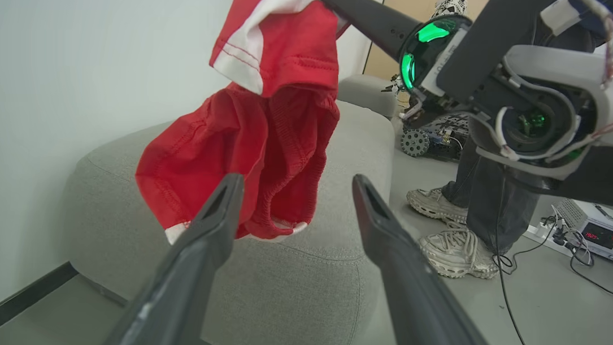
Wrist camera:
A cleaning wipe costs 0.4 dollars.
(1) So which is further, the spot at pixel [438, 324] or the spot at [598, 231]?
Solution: the spot at [598, 231]
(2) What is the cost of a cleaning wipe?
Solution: 0.4 dollars
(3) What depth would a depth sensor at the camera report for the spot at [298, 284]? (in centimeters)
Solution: 36.0 centimeters
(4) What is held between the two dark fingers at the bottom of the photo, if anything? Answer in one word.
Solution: Nothing
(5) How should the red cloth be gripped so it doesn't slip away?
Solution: Pinch a fold firmly
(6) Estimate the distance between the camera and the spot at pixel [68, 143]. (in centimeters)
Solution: 46.9 centimeters
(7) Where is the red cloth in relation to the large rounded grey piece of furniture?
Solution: In front of it
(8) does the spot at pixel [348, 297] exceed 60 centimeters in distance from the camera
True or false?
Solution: false
